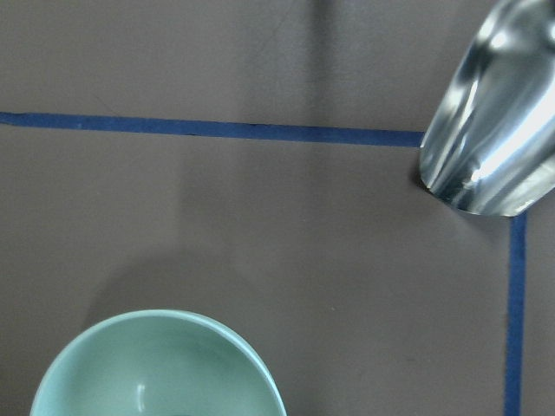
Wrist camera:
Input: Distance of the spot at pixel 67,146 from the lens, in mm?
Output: 270mm.
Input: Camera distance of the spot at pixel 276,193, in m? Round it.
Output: 0.26m.
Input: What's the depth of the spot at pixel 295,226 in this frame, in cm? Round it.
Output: 26cm.
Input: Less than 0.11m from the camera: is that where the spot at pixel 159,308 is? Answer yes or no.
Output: No.
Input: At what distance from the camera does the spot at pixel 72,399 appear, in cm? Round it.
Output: 24cm.
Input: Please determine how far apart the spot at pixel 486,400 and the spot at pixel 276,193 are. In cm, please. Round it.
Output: 18cm.
